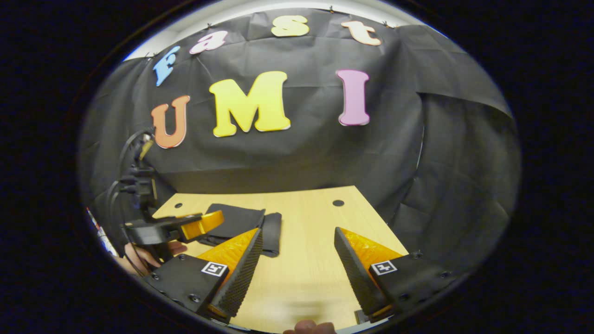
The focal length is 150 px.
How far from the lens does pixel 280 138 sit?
2.093 ft

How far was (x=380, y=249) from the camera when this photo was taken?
0.091 m

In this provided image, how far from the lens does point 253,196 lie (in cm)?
72.7

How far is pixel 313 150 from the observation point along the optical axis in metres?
0.671

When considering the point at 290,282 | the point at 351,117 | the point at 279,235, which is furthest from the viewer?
the point at 351,117

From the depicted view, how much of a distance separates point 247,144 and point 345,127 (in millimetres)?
455

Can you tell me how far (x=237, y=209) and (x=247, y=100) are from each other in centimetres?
53.0

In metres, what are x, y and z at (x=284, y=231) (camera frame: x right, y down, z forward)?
(-0.049, 0.247, 0.495)

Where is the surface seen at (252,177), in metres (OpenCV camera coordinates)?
(-0.229, 0.038, 0.721)

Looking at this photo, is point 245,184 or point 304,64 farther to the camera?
point 245,184

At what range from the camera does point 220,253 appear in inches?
3.51

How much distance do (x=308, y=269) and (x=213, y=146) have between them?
2.289 ft

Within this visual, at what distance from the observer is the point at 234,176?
0.713 meters

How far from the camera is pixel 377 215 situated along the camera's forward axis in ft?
1.702

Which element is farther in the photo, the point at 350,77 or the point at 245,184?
the point at 245,184

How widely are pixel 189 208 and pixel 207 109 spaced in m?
0.585

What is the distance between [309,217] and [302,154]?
0.316m

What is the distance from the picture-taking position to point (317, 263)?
0.349 metres

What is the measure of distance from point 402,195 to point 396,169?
0.734 ft

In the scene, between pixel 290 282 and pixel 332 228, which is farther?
pixel 332 228

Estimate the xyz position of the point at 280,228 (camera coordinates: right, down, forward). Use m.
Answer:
(-0.061, 0.232, 0.486)

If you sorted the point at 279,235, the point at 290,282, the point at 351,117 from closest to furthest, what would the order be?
the point at 290,282, the point at 279,235, the point at 351,117

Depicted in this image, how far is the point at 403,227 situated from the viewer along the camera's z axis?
0.737 m
